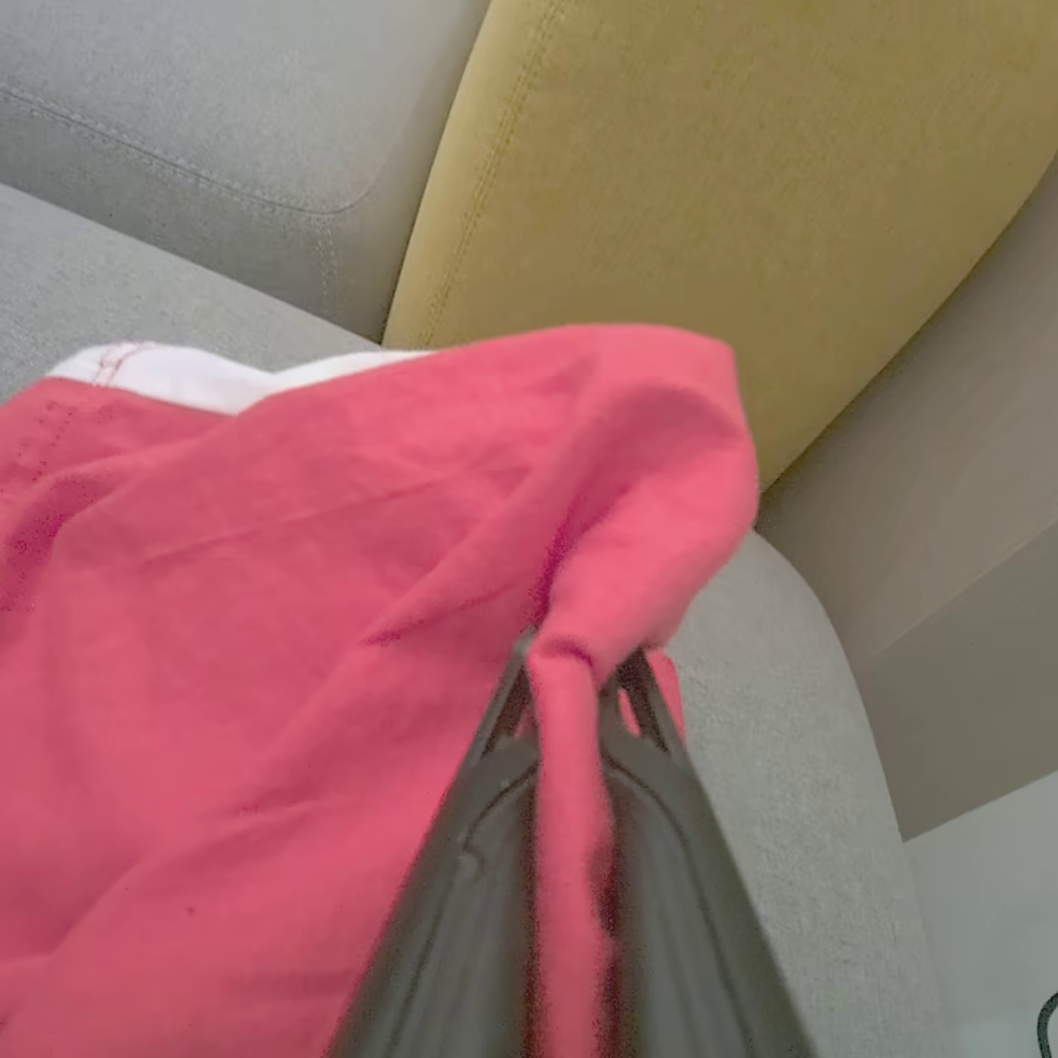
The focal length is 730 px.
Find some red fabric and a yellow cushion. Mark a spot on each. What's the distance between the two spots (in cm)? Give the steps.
Red fabric: pixel (41, 828), depth ≈ 11.0 cm
Yellow cushion: pixel (739, 171), depth ≈ 37.3 cm
Offset across the image ≈ 30.6 cm
Depth offset = 37.3 − 11.0 = 26.3 cm
Straight-line distance = √(offset across the image² + depth offset²) = √(30.6² + 26.3²) = 40.3 cm
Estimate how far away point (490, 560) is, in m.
0.095
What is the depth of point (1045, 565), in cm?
38.3
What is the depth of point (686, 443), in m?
0.105
